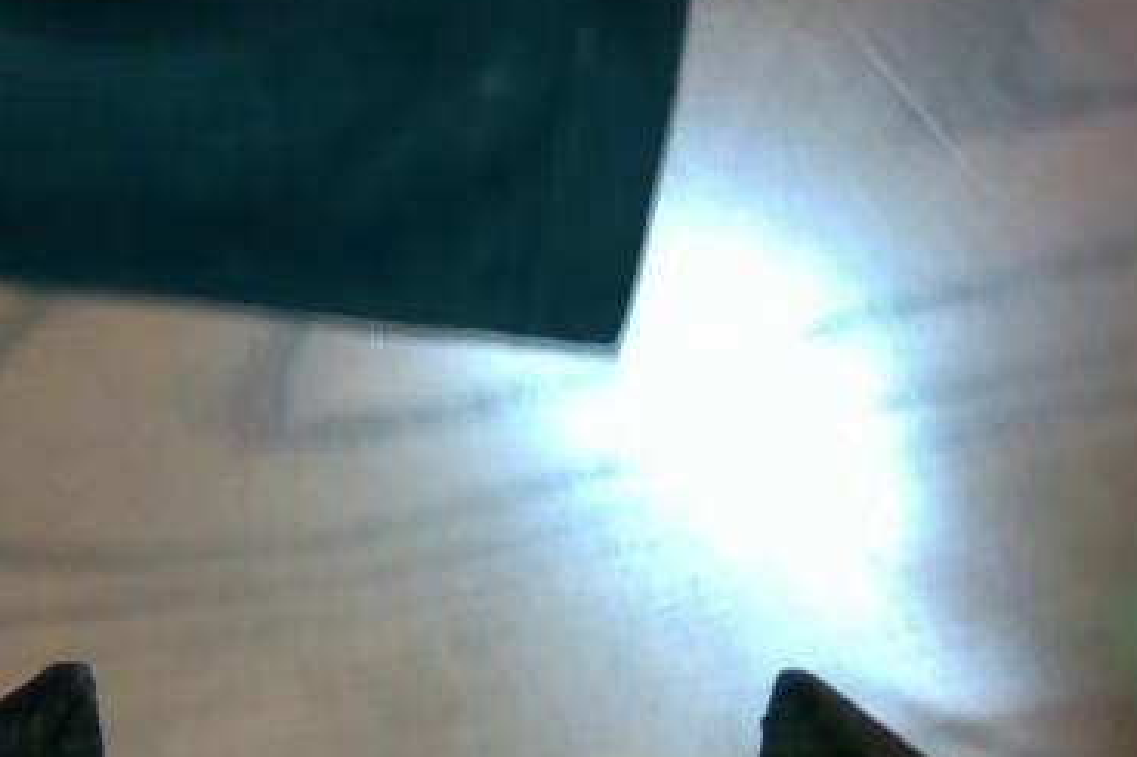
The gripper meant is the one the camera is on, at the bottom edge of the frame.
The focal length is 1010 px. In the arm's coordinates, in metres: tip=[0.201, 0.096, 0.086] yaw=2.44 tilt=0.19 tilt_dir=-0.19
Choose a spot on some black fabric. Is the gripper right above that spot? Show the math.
Black fabric: pixel (251, 66)
Spot straight below the gripper: (527, 304)
Error right in the picture ≈ -0.048 m
Error up in the picture ≈ 0.040 m
Picture right, in the arm's axes = (cos(yaw), sin(yaw)) = (cos(2.44), sin(2.44)) = (-0.764, 0.645)
Picture up, in the arm's axes = (-sin(yaw), cos(yaw)) = (-0.645, -0.764)
Move = error right × picture right + error up × picture up = -0.048 × (-0.764, 0.645) + 0.040 × (-0.645, -0.764) = (0.011, -0.062) m
Target = tip + move = (0.201, 0.096) + (0.011, -0.062) = (0.212, 0.034) m
Distance to move = √(0.011² + (-0.062)²) = 0.063 m
Lined up (within 0.02 m)? 0.063 ≥ 0.02, so no
